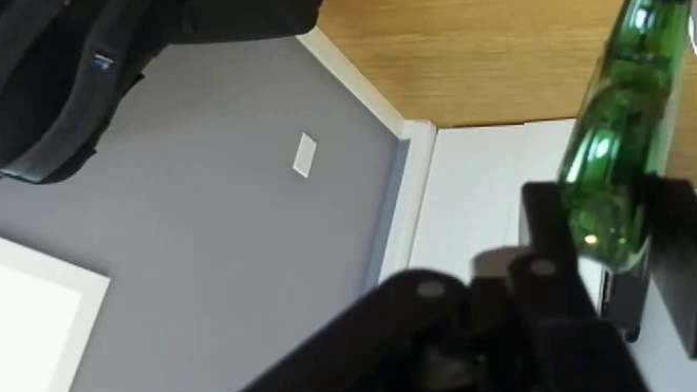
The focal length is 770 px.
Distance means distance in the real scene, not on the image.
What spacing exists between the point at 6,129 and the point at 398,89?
5.137 feet

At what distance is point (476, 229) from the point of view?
113.79 inches

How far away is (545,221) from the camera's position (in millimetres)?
143

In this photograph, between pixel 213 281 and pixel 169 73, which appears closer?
pixel 169 73

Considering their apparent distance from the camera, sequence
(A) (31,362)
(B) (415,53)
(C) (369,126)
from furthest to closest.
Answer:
(C) (369,126)
(B) (415,53)
(A) (31,362)

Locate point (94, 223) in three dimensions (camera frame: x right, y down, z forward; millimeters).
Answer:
(-607, 63, 2015)

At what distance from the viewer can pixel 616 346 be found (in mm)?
96

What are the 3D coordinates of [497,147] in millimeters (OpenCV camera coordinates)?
(584, -189, 2976)

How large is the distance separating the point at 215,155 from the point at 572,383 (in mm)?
2262

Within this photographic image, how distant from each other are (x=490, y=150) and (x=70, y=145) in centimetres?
173.0

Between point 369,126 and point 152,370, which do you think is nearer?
point 152,370

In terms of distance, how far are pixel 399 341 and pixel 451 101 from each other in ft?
9.256

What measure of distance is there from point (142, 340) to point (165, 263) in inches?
8.12

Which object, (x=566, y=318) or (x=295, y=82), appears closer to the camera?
(x=566, y=318)

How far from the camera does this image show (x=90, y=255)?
2016 mm

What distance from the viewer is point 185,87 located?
2182mm

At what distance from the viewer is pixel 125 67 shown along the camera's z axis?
1655mm

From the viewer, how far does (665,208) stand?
0.148 meters

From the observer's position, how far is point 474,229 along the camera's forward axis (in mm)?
2896

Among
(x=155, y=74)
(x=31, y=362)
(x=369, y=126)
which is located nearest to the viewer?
(x=31, y=362)

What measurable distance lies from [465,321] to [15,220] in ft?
6.150

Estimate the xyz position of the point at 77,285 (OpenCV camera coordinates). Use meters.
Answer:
(-0.627, 0.208, 1.970)

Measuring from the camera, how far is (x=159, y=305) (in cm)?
221.2
